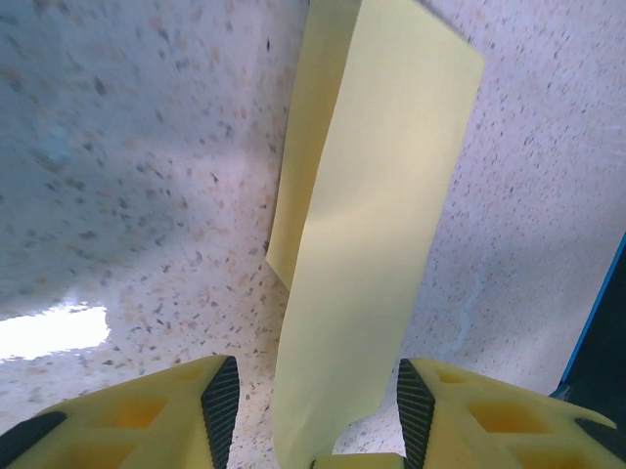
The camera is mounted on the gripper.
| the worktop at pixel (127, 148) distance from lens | 10.2 cm |
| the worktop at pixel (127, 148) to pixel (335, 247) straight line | 8.1 cm |
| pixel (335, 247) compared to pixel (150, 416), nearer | Pixel (150, 416) |
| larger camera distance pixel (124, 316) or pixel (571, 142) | Pixel (571, 142) |
